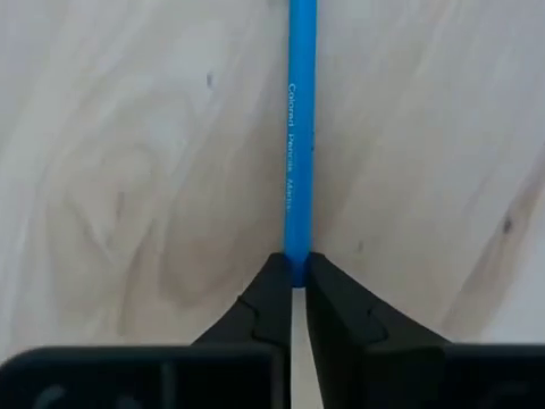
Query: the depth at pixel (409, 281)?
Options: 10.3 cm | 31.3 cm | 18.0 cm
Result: 10.3 cm
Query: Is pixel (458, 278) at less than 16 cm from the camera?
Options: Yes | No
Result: Yes
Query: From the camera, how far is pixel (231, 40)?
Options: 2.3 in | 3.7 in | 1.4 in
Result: 3.7 in
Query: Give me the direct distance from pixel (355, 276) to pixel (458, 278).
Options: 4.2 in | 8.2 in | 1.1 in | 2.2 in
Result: 1.1 in
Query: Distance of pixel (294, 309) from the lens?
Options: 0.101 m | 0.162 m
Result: 0.101 m
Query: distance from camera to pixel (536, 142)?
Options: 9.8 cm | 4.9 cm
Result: 9.8 cm
